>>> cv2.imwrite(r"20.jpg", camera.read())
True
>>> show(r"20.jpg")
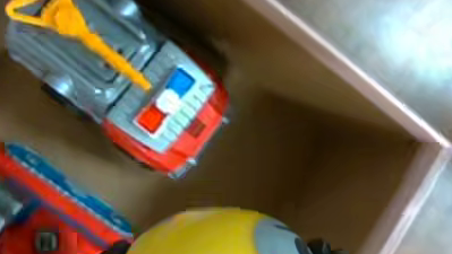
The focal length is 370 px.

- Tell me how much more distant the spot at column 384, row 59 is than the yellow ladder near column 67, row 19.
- Roughly 0.124 m
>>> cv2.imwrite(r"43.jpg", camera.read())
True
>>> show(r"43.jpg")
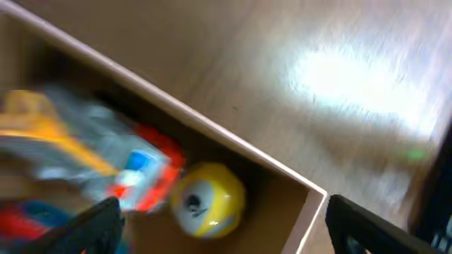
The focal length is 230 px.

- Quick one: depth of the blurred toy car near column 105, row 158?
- Roughly 0.122 m
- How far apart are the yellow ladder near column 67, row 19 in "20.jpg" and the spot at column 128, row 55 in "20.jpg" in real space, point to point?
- Roughly 0.025 m
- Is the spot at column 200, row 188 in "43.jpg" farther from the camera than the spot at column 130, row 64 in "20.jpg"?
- Yes
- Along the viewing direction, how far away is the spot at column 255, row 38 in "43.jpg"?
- Roughly 0.229 m
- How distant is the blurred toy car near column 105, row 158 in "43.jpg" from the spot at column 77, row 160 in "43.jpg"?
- Roughly 0.014 m
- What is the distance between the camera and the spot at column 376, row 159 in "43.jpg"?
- Roughly 0.274 m
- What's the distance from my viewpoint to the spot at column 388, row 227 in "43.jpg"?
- Roughly 0.065 m
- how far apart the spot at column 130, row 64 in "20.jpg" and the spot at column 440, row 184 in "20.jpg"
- Roughly 0.239 m
